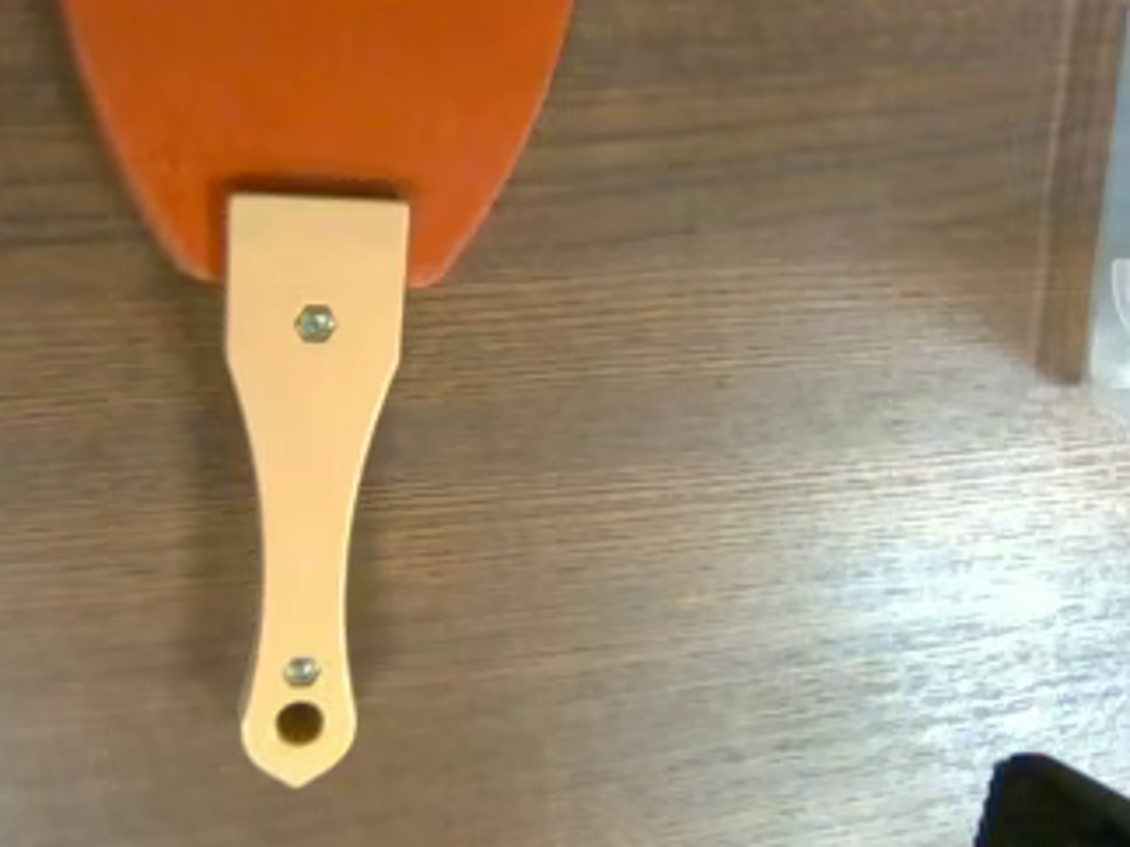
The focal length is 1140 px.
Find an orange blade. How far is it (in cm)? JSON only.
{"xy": [316, 36], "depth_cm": 21.0}
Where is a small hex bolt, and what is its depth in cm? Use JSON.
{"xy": [316, 323], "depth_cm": 21.7}
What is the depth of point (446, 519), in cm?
25.4
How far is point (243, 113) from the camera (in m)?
0.209
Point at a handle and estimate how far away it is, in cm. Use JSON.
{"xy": [316, 246], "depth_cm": 21.3}
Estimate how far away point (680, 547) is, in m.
0.268
